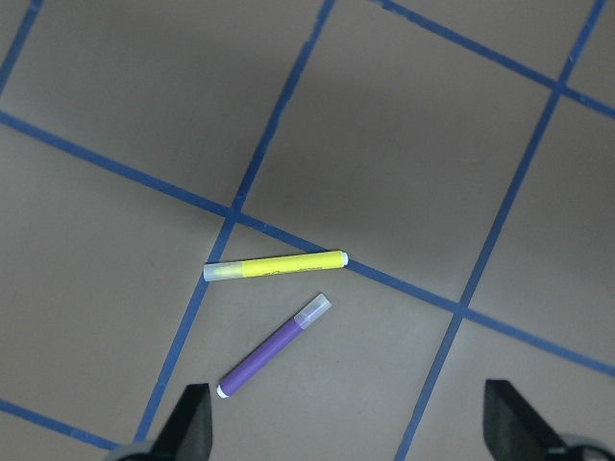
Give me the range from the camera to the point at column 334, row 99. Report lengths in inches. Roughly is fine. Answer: 16 inches.
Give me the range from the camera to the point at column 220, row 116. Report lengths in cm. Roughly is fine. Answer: 39 centimetres.
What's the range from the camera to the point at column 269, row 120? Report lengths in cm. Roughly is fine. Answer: 40 centimetres.
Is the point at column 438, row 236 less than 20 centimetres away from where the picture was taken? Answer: No.
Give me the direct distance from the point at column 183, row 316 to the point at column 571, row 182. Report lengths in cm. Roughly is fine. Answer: 38 centimetres.
